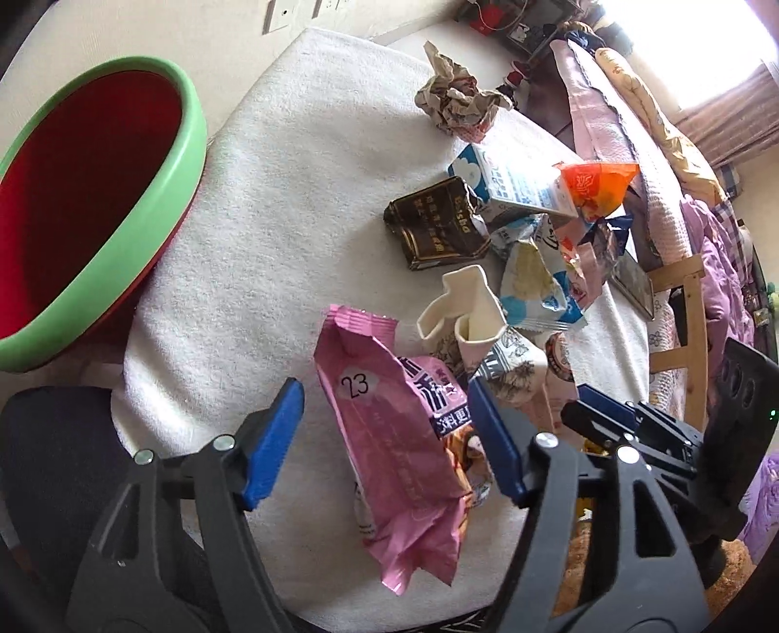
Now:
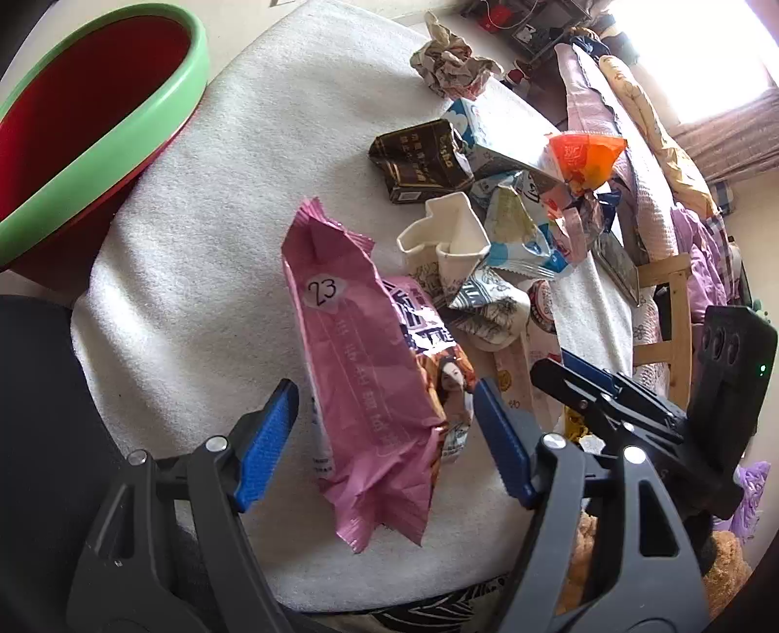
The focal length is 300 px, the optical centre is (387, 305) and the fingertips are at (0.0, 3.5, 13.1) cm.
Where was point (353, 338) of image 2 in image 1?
[388, 428]
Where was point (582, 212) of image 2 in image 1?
[595, 244]
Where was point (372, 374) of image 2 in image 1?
[406, 458]
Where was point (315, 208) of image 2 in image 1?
[342, 312]
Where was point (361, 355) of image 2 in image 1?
[396, 442]
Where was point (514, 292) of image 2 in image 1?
[532, 354]
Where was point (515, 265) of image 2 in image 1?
[533, 323]
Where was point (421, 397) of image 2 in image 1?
[450, 476]
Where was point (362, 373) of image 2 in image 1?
[398, 456]
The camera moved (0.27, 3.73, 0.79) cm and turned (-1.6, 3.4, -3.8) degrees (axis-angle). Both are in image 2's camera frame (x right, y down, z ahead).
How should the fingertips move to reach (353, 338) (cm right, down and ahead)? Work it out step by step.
Match in image 1: (388, 428)
Lens distortion: too large to triangulate
Depth ≈ 11.4 cm
Right of the camera = (x - centre x) × depth / focal length = (353 - 387) × 11.4 / 300 = -1.3 cm
Down from the camera = (y - centre y) × depth / focal length = (338 - 305) × 11.4 / 300 = 1.3 cm
Offset = (right, down, depth) - fingertips = (-1.3, 1.3, 11.4) - (0.0, 3.5, 13.1) = (-1.3, -2.2, -1.7) cm
Between the fingers? no
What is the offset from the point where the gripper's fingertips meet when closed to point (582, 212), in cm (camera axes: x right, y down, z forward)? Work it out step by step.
Match in image 1: (595, 244)
Lens distortion: too large to triangulate
Depth ≈ 24.0 cm
Right of the camera ≈ 19.1 cm
Down from the camera ≈ -9.2 cm
Offset = (right, down, depth) - fingertips = (19.1, -9.2, 24.0) - (0.0, 3.5, 13.1) = (19.1, -12.7, 10.9) cm
Between the fingers? no
